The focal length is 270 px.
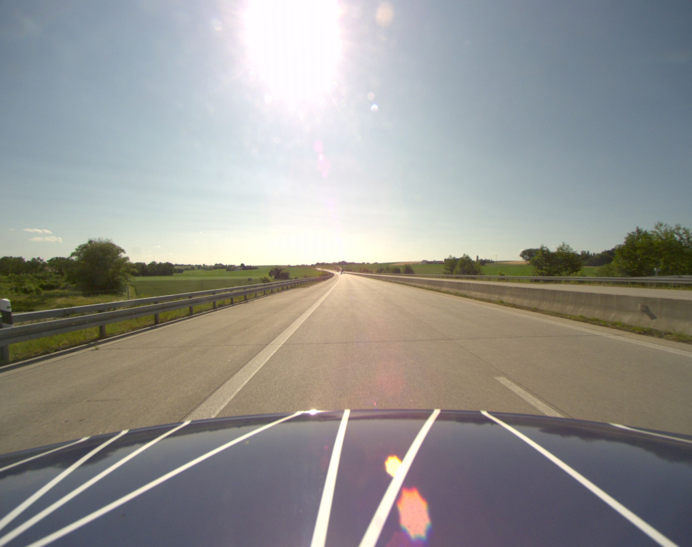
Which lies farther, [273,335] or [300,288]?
[300,288]

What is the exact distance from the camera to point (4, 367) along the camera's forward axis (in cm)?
509

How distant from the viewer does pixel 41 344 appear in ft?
17.8

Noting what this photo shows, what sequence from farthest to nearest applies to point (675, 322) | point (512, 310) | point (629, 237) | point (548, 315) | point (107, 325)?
point (629, 237) → point (512, 310) → point (548, 315) → point (107, 325) → point (675, 322)

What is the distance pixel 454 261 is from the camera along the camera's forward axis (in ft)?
203

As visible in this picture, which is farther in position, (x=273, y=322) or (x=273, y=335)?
(x=273, y=322)

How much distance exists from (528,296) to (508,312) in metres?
0.94

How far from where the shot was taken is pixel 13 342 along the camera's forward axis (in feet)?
16.7

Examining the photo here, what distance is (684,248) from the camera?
2033 centimetres

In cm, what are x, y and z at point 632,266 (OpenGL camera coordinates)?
(2432, 62, -2243)

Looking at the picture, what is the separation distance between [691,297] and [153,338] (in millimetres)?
23525

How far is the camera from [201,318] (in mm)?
10919

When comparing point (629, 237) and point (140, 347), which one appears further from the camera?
point (629, 237)

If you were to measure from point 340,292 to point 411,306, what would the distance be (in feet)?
33.9

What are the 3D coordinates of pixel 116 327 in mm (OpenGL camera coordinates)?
(-6186, -1454, -7175)

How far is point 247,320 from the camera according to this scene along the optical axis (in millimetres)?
10055

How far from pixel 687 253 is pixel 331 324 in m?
28.8

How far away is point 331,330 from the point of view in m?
7.79

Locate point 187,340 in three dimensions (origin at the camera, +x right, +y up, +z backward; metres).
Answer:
(-4.27, -1.81, -7.17)

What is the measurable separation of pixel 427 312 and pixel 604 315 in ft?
16.7

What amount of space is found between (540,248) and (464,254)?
2237 centimetres

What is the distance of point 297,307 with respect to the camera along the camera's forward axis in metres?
13.3

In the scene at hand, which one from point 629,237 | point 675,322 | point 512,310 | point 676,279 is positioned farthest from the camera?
point 629,237
